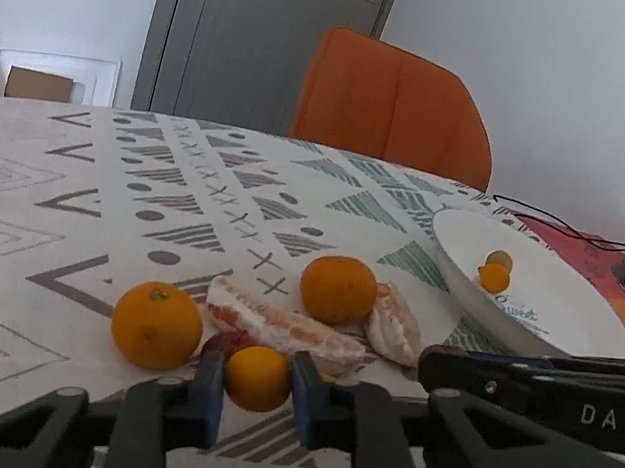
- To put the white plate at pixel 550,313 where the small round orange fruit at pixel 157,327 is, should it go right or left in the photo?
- Left
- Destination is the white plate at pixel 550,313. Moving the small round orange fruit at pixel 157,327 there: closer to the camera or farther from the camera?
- Farther
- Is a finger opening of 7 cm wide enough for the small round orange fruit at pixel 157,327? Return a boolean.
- True
